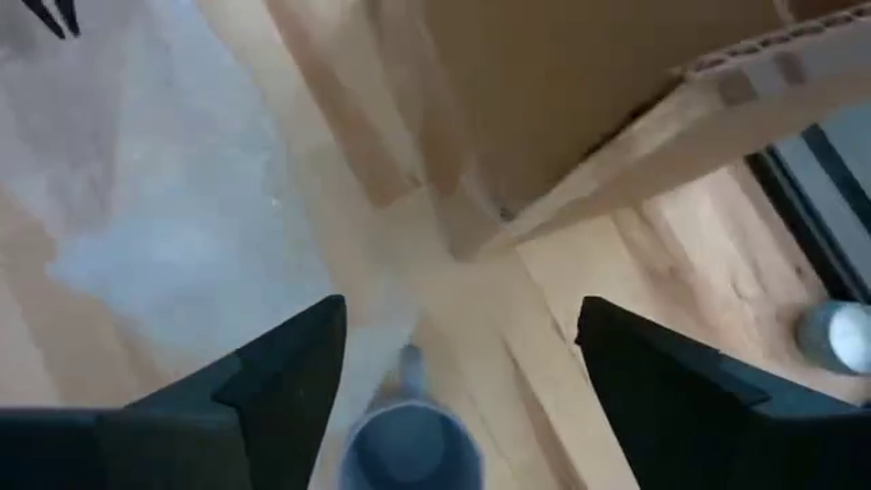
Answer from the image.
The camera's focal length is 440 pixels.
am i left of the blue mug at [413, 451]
no
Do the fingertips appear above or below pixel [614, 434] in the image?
above
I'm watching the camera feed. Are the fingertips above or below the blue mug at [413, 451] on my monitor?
above
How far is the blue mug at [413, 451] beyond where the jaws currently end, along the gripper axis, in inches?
roughly 6.6in
